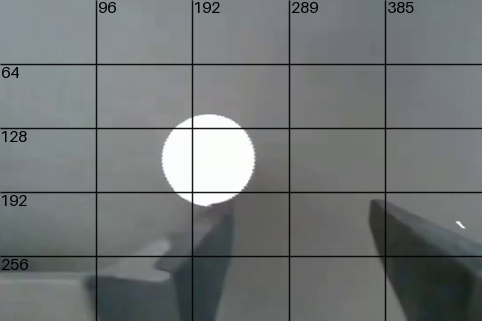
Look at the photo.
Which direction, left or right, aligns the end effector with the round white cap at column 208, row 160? Looks like left.
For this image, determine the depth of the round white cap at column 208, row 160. I'd estimate 97 mm.
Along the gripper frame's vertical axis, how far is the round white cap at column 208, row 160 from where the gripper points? 23 mm up in the tool frame.
